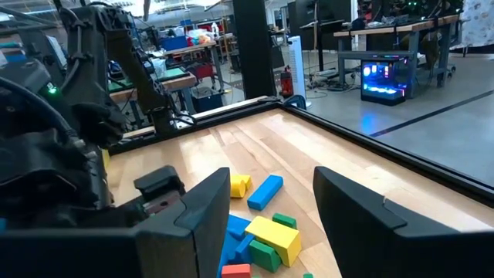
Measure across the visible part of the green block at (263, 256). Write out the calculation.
True size ~ 3.7 cm
Edges: (249, 249), (279, 264)
Size in pixels = sqrt((279 - 249)**2 + (264 - 249)**2) = 34 px
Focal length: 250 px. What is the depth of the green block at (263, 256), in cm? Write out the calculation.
Distance = focal length * true size / size in pixels = 250 * 3.7 / 34 = 27.2 cm
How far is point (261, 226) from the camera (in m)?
0.30
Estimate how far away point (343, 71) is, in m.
3.84
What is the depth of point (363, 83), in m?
3.46
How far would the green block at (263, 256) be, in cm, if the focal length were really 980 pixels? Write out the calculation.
Distance = focal length * true size / size in pixels = 980 * 3.7 / 34 = 106.6 cm
